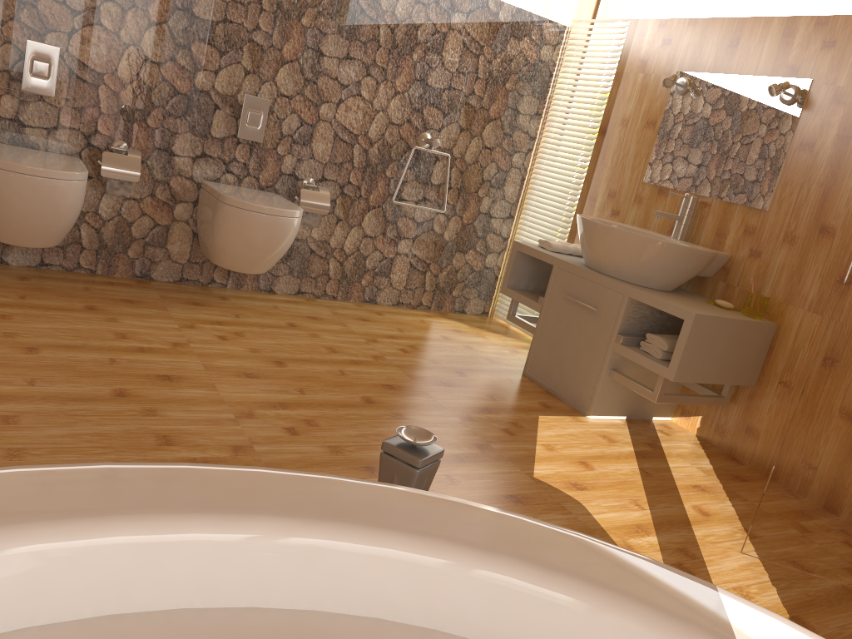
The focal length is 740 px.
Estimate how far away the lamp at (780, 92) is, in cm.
291.3
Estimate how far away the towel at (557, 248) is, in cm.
357.8
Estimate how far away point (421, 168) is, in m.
3.80
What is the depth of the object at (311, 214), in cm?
360.5
